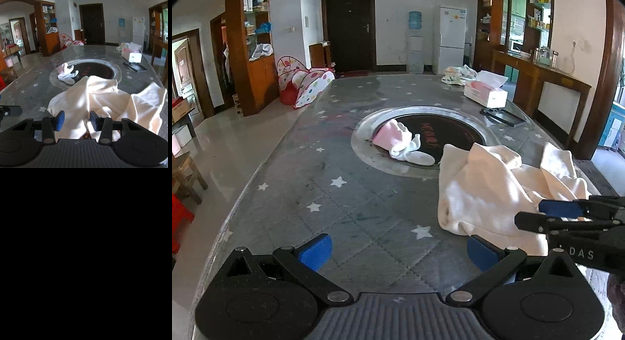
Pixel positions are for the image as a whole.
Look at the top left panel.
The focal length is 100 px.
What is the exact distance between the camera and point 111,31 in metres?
3.61

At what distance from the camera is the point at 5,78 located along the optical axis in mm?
1432

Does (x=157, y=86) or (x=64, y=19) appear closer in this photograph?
(x=157, y=86)

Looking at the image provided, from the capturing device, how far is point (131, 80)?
1.110ft

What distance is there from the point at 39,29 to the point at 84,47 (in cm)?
283.3

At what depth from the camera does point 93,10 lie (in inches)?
131.31

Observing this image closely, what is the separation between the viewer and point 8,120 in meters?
0.20

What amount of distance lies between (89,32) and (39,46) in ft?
7.55

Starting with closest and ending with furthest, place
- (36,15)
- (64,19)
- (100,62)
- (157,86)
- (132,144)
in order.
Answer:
(132,144) < (157,86) < (100,62) < (36,15) < (64,19)

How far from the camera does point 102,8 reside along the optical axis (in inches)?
124.31

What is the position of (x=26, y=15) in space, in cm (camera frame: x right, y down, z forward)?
(-262.1, -337.2, 311.0)

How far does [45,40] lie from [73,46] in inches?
100.92

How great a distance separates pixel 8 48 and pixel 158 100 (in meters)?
4.35

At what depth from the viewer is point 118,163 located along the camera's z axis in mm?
33

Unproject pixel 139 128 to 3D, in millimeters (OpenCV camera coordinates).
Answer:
(48, 36, 65)

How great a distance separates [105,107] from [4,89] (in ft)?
1.47

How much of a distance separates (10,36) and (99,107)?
5203 mm

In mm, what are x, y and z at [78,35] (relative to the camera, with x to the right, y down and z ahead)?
(-205, -1975, 3589)

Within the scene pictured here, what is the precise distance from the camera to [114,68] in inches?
17.22

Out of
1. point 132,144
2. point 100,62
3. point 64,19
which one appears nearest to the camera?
point 132,144

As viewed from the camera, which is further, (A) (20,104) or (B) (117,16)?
(B) (117,16)

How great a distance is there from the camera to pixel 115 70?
416mm

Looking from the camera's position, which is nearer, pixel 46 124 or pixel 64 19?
pixel 46 124
